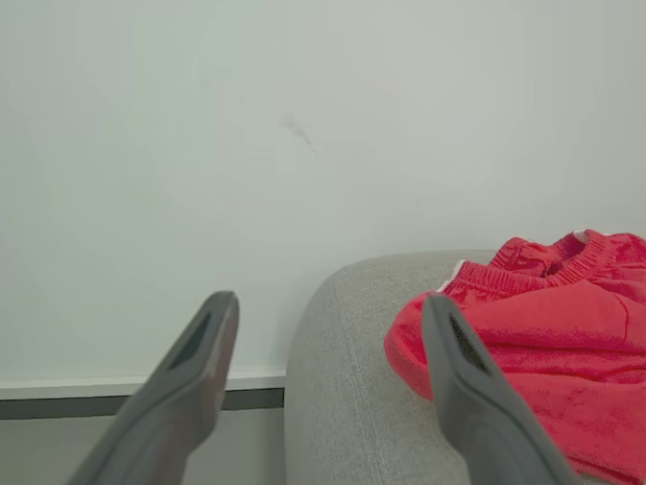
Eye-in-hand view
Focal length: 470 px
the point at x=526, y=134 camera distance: 23.2 in
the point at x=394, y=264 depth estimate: 18.3 in
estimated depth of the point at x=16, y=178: 21.5 in
